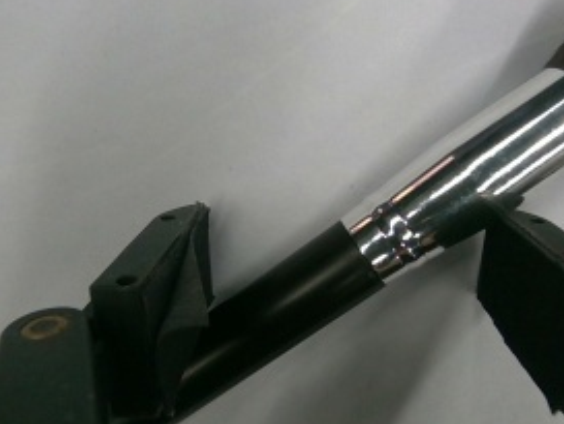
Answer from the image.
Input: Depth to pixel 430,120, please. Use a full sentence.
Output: Pixel 430,120 has a depth from the camera of 100 mm.
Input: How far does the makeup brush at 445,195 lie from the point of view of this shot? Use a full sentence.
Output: The scene depth at the makeup brush at 445,195 is 84 mm.
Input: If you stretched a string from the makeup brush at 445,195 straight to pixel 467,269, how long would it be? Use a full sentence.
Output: The actual distance between the makeup brush at 445,195 and pixel 467,269 is close to 30 mm.
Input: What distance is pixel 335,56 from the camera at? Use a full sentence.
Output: The scene depth at pixel 335,56 is 100 mm.
